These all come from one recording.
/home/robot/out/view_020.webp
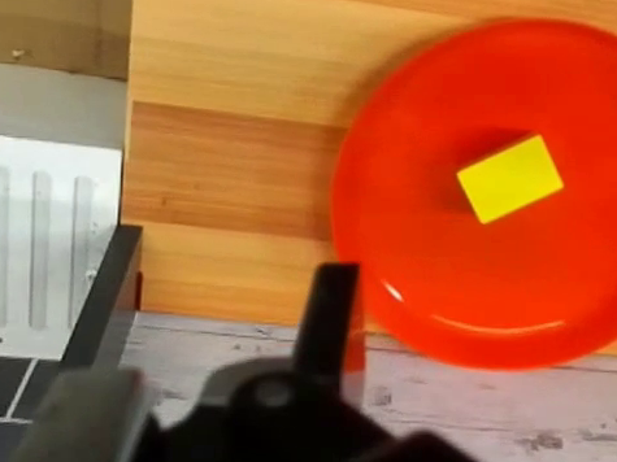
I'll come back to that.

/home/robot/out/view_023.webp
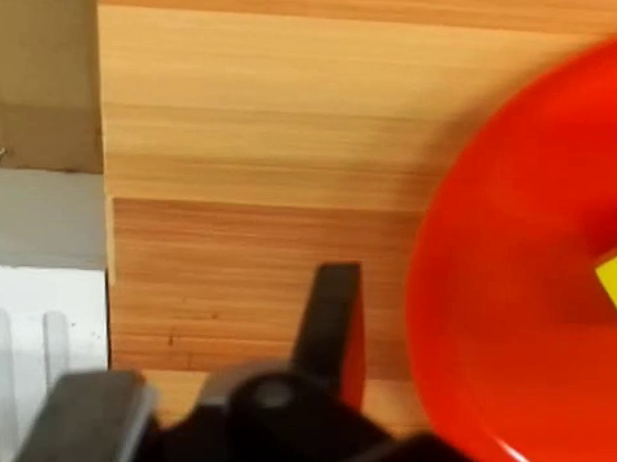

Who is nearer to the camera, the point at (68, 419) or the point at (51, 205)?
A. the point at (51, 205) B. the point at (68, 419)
B

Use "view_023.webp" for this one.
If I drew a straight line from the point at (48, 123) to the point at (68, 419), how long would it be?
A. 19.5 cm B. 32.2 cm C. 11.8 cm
B

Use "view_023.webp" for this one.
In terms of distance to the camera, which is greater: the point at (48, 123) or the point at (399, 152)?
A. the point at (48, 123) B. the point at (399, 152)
A

